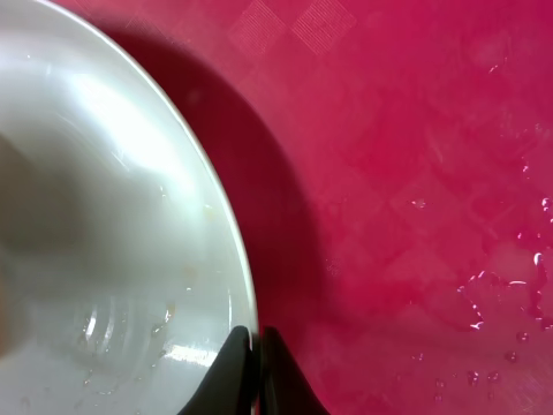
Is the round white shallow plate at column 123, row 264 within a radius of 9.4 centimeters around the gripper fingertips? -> yes
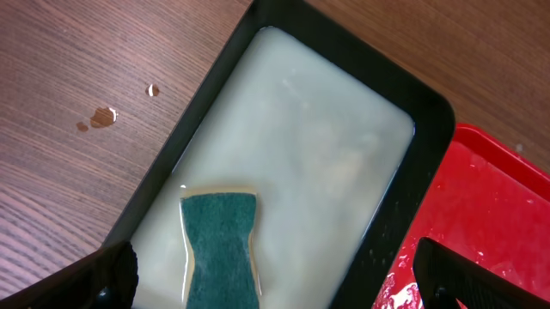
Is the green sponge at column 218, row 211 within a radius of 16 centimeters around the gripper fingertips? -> yes
